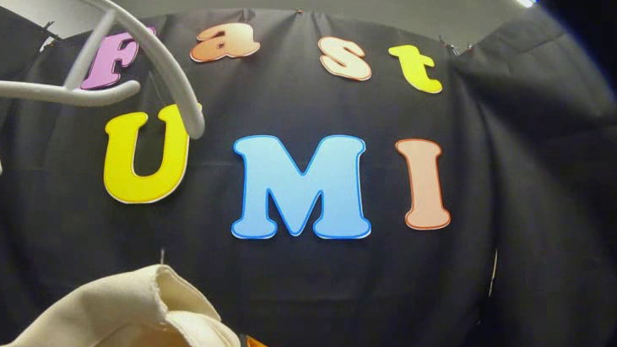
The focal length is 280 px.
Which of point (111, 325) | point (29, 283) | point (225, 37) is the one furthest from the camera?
point (225, 37)

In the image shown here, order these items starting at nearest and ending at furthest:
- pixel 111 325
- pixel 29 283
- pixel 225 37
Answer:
pixel 111 325 → pixel 29 283 → pixel 225 37

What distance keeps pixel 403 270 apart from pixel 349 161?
1.154ft

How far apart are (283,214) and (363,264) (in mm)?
246

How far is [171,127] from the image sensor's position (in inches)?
24.38

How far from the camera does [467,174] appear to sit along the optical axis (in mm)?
778

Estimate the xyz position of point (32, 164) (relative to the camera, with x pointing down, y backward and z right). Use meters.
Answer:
(-0.090, -0.495, -0.800)

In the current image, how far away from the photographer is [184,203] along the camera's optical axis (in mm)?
569

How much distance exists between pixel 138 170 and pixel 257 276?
16.38 inches

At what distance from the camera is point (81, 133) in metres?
0.57

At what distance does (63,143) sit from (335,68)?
864 millimetres

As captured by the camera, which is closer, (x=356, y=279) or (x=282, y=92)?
(x=356, y=279)

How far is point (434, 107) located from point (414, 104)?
0.290 ft

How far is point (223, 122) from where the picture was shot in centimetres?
67.1

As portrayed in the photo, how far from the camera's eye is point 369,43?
2.923 ft

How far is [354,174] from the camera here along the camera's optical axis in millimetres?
694

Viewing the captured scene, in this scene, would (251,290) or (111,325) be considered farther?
(251,290)

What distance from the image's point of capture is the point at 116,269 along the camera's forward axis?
469 mm

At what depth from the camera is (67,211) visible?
0.48 metres

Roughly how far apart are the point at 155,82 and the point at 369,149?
65.2 centimetres

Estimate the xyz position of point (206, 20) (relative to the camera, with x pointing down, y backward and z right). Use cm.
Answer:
(-67.8, -82.0, -31.8)

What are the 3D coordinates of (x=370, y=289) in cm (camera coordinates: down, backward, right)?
(31.4, -61.1, 17.0)

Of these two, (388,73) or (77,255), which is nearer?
(77,255)
